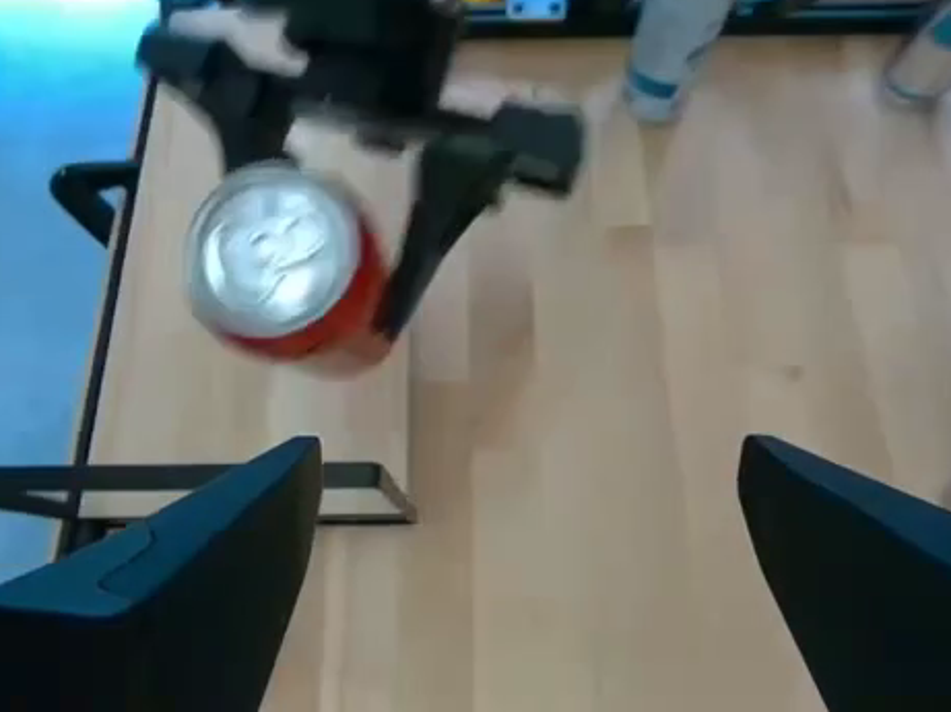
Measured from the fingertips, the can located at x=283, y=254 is 12.7 cm away.
